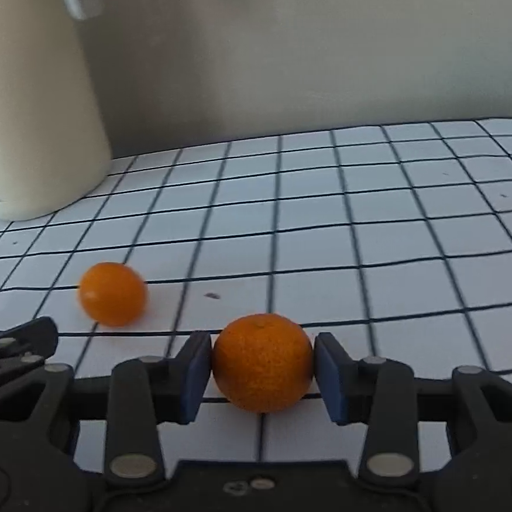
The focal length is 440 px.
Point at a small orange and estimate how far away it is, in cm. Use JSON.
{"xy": [262, 357], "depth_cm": 12.5}
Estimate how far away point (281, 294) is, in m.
0.219
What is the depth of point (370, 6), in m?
0.351
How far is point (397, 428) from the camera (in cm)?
6.7
